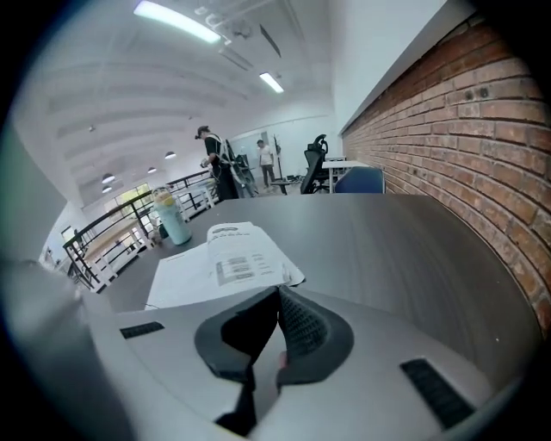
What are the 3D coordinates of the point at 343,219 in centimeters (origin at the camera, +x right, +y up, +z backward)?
(19.8, 1.1, -38.4)

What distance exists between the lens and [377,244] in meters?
0.26

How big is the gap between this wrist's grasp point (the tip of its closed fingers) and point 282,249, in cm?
20.4

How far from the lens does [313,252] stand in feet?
0.93

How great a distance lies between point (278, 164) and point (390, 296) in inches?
201.69

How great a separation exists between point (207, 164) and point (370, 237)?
2410 mm

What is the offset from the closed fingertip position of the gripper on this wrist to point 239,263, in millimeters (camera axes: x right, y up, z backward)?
(-78, -34, -162)

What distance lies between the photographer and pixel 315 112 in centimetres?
345.3

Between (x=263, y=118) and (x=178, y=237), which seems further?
(x=263, y=118)

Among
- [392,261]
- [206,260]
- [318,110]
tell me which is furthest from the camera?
[318,110]

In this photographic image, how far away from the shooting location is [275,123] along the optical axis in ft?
13.17

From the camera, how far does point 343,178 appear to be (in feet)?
3.35

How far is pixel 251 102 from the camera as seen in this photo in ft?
12.39

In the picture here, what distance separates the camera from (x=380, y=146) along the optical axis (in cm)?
100.3

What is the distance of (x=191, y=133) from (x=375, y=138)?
6616mm

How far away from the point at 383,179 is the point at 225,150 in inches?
91.15

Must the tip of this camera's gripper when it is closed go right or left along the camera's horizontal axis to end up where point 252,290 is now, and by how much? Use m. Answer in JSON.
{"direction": "left", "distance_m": 0.040}

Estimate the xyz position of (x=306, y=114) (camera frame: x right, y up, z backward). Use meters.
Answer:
(0.915, 3.614, -3.562)

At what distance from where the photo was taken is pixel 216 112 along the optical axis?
4237 millimetres

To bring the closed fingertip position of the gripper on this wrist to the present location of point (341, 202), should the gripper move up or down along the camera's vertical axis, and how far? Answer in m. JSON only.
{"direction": "up", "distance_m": 0.133}

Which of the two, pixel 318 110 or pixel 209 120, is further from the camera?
pixel 209 120

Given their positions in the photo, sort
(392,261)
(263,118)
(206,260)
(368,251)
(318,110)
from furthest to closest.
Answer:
1. (263,118)
2. (318,110)
3. (206,260)
4. (368,251)
5. (392,261)

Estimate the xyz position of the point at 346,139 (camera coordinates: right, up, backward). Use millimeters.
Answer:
(1699, 2099, -2773)

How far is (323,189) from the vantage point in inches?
125.47

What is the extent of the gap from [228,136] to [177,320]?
620.3 centimetres

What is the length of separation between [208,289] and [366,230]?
0.40 m
